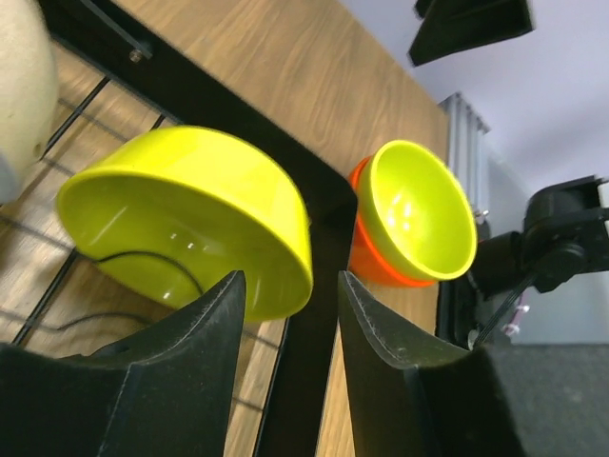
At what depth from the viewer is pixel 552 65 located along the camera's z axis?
52.5 cm

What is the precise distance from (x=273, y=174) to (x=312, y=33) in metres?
0.332

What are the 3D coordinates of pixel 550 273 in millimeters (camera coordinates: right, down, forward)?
(223, 37, 338)

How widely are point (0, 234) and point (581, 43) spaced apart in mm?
659

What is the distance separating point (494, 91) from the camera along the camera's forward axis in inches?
22.79

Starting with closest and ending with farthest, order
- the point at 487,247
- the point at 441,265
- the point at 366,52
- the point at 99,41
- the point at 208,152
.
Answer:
the point at 208,152 → the point at 99,41 → the point at 441,265 → the point at 487,247 → the point at 366,52

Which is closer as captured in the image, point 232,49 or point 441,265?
point 441,265

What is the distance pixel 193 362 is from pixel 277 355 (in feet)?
0.511

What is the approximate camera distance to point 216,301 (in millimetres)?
109

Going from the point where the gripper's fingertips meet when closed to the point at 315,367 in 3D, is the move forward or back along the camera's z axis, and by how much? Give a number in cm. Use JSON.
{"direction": "forward", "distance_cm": 4.4}

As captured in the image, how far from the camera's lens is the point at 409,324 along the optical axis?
92 millimetres

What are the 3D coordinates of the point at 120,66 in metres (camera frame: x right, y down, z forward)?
(-0.104, -0.093, 0.206)

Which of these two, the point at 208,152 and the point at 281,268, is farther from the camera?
the point at 281,268

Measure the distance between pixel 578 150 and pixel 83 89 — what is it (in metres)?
0.706

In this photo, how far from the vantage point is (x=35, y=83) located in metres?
0.126

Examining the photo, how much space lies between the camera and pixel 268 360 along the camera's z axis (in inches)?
9.56

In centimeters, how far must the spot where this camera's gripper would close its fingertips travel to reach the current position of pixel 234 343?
3.7

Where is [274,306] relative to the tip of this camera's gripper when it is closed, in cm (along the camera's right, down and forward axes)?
(-0.9, 1.7, 3.2)

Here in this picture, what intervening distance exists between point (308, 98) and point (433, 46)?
14.0cm

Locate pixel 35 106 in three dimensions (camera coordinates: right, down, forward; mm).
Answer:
(-94, -44, 127)

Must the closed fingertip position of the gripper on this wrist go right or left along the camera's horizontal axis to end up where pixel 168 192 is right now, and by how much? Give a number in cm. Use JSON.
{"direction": "left", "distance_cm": 5.6}

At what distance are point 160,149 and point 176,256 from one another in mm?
79

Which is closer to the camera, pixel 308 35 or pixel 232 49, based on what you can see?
pixel 232 49

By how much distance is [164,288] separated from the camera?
0.657 feet

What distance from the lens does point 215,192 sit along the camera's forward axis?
0.402 feet

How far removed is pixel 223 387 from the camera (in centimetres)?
10.5

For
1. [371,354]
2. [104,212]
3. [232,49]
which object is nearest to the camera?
[371,354]
